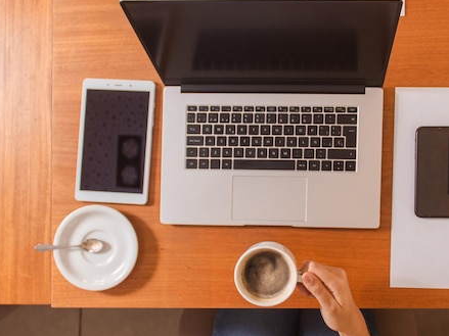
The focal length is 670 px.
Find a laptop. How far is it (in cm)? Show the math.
Position in the image: (270, 107)
Opposite edges: (121, 1), (378, 187)
Apparent size = sqrt((378 - 121)^2 + (187 - 1)^2) = 317 px
Actual size: about 50.1 cm
Distance from the camera = focal length * actual size / apparent size = 670 * 50.1 / 317 = 105.9 cm
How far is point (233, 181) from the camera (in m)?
1.06
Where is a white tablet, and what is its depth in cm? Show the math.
Position in the image: (115, 141)
Opposite edges: (109, 202), (120, 80)
Apparent size = sqrt((120 - 109)^2 + (202 - 80)^2) = 122 px
Actual size: about 19.9 cm
Distance from the camera = focal length * actual size / apparent size = 670 * 19.9 / 122 = 109.3 cm
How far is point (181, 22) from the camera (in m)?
0.91
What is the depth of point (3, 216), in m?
1.11
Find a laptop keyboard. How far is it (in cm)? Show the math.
Position in the image: (271, 138)
Opposite edges: (187, 138), (355, 138)
Apparent size = 355 - 187 = 168 px
Actual size: about 26.5 cm
Distance from the camera = focal length * actual size / apparent size = 670 * 26.5 / 168 = 105.7 cm
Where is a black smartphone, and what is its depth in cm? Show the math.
Position in the image: (439, 172)
Opposite edges: (437, 217), (440, 127)
Apparent size = sqrt((440 - 437)^2 + (217 - 127)^2) = 90 px
Actual size: about 14.2 cm
Distance from the camera = focal length * actual size / apparent size = 670 * 14.2 / 90 = 105.7 cm
